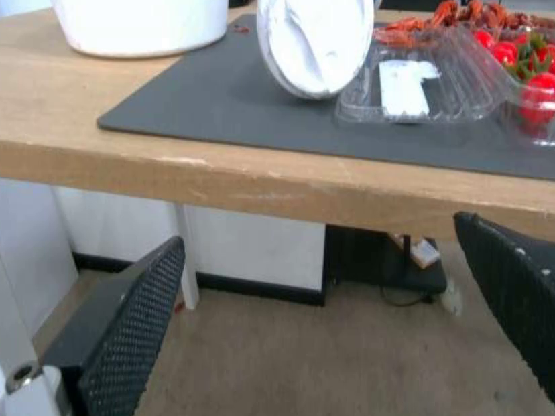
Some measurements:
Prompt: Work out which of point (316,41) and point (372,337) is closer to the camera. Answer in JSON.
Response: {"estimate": "point (316,41)"}

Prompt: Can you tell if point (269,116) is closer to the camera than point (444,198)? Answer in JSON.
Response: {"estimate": false}

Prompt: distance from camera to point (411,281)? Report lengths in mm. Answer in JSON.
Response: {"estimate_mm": 1087}

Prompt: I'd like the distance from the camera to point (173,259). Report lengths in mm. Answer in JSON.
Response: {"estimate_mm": 112}

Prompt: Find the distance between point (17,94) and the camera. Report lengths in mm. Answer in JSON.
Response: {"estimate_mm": 287}

